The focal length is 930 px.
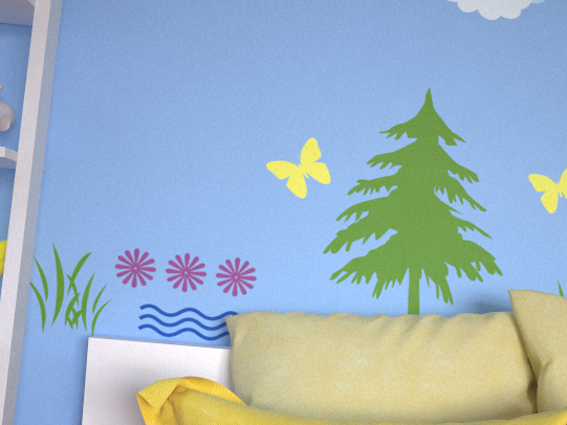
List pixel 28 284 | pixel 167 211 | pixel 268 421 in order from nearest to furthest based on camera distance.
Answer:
pixel 268 421, pixel 28 284, pixel 167 211

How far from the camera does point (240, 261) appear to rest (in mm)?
1793

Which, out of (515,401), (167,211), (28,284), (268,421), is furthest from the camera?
(167,211)

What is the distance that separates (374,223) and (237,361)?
0.39m

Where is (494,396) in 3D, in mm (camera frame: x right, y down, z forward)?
(338, 294, 1460)

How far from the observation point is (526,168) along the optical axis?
70.9 inches

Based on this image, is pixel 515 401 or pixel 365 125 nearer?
pixel 515 401

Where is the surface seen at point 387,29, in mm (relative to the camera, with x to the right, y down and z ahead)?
(199, -347, 1813)

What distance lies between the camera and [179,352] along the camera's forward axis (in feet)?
5.57

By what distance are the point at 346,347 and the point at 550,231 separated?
53cm

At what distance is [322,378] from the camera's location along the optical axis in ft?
4.86

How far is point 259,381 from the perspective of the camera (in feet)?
5.06

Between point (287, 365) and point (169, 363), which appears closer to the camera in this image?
point (287, 365)

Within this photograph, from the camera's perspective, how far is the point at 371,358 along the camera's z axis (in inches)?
58.8

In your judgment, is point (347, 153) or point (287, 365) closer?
point (287, 365)

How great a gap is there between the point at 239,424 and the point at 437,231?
72 cm

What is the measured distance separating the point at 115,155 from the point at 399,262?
581 millimetres

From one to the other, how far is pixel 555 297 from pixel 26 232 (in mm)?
907

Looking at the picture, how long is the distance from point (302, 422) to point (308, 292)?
1.89ft

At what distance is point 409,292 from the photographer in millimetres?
1790

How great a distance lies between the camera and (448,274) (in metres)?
1.79

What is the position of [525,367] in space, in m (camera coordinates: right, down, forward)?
(0.41, 0.26, 1.54)

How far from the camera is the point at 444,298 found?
1789 mm
